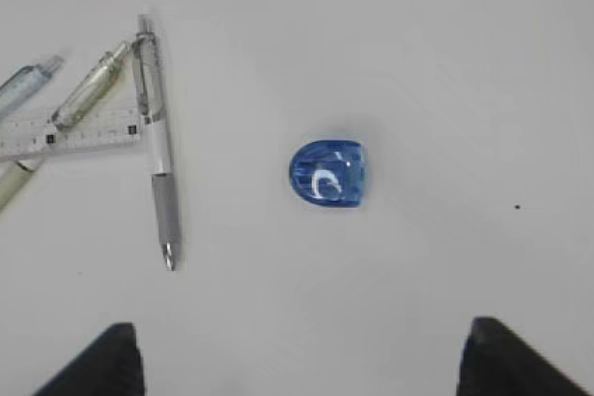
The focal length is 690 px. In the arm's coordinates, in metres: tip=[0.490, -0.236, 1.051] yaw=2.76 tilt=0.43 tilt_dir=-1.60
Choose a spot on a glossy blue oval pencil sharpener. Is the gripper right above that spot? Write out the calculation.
Glossy blue oval pencil sharpener: pixel (326, 172)
Spot straight below the gripper: (363, 229)
Gap right in the picture ≈ -0.019 m
Gap up in the picture ≈ 0.032 m
Picture right, in the arm's axes = (cos(yaw), sin(yaw)) = (cos(2.76), sin(2.76)) = (-0.928, 0.372)
Picture up, in the arm's axes = (-sin(yaw), cos(yaw)) = (-0.372, -0.928)
Move = gap right × picture right + gap up × picture up = -0.019 × (-0.928, 0.372) + 0.032 × (-0.372, -0.928) = (0.006, -0.037) m
Target = tip + move = (0.490, -0.236) + (0.006, -0.037) = (0.496, -0.273) m
Length of the move = √(0.006² + (-0.037)²) = 0.037 m
Lined up (within 0.02 m)? 0.037 ≥ 0.02, so no
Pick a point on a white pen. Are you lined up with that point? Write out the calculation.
White pen: pixel (146, 49)
Spot straight below the gripper: (363, 229)
Gap right in the picture ≈ -0.125 m
Gap up in the picture ≈ 0.104 m
Picture right, in the arm's axes = (cos(yaw), sin(yaw)) = (cos(2.76), sin(2.76)) = (-0.928, 0.372)
Picture up, in the arm's axes = (-sin(yaw), cos(yaw)) = (-0.372, -0.928)
Move = gap right × picture right + gap up × picture up = -0.125 × (-0.928, 0.372) + 0.104 × (-0.372, -0.928) = (0.077, -0.143) m
Target = tip + move = (0.490, -0.236) + (0.077, -0.143) = (0.567, -0.379) m
Length of the move = √(0.077² + (-0.143)²) = 0.162 m
Lined up (within 0.02 m)? 0.162 ≥ 0.02, so no
